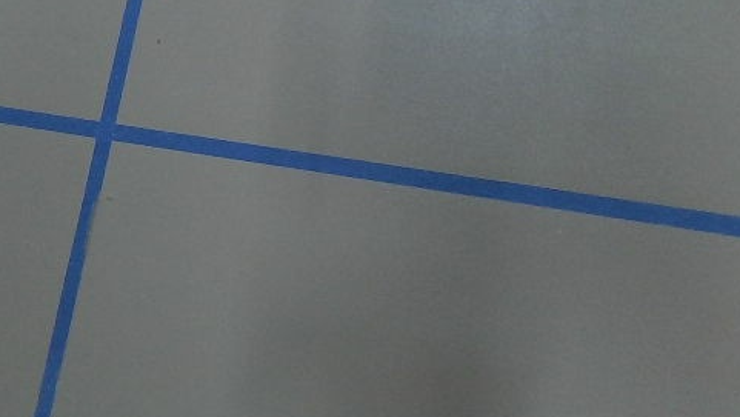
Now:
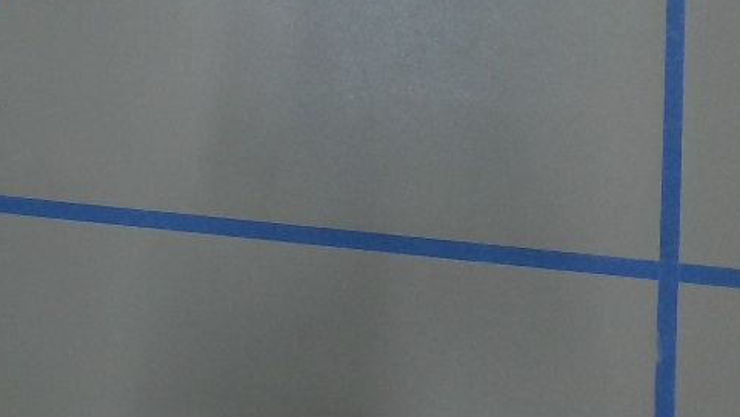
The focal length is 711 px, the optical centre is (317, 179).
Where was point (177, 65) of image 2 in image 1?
[336, 5]
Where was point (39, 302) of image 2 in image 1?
[194, 237]
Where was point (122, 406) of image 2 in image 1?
[273, 344]
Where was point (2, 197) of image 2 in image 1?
[160, 133]
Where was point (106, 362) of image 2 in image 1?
[259, 299]
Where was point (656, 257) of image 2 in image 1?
out of view
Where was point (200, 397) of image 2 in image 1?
[352, 341]
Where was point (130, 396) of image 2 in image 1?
[281, 334]
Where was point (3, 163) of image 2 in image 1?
[162, 100]
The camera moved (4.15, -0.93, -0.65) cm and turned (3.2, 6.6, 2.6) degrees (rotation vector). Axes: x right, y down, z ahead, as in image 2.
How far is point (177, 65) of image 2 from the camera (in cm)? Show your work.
Match in image 1: (336, 5)
Lens distortion: small
Without the rotation = (336, 5) rotated by (-3.2, -6.6, -2.6) degrees = (247, 47)
Disparity in x = 247 - 177 = 70 px
Pixels from centre = 247 - 317 = -70 px
Depth = (focal length · move right - pixels from centre · move ahead) / disparity = (711 · 4.15 - (-70) · (-0.65)) / 70 = (2950.65 - 45.5) / 70 = 2905.15 / 70 = 41.5 cm
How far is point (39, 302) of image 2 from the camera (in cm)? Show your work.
Match in image 1: (194, 237)
Lens distortion: small
Without the rotation = (194, 237) rotated by (-3.2, -6.6, -2.6) degrees = (110, 287)
Disparity in x = 110 - 39 = 71 px
Pixels from centre = 110 - 317 = -207 px
Depth = (focal length · move right - pixels from centre · move ahead) / disparity = (711 · 4.15 - (-207) · (-0.65)) / 71 = (2950.65 - 134.55) / 71 = 2816.1 / 71 = 39.7 cm
